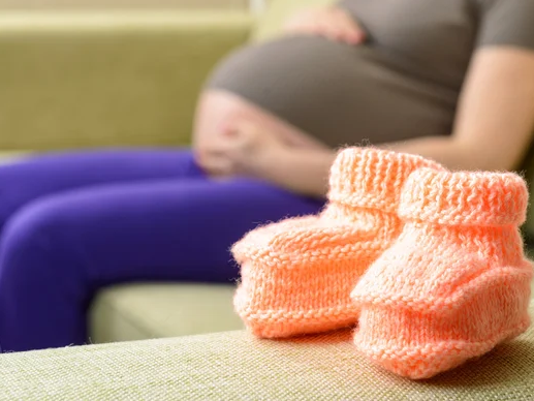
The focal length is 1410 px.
### i need the depth for the pair of knitted booties at (396, 264)
Round it. Reply in plain English.
Looks like 66 centimeters.

### Tell me the distance between the camera and the spot at pixel (398, 325). Round it. Reply in plain English.
It's about 66 centimeters away.

### At what distance from the camera does the spot at pixel (25, 224) appear? Round it. Reply in plain English.
I'd say 99 centimeters.

### I'm checking: the spot at pixel (157, 309) further than 200 centimeters from the camera? (Y/N)
N

### Need depth of the spot at pixel (31, 278) from the camera. Round it. Reply in plain English.
Maybe 97 centimeters.

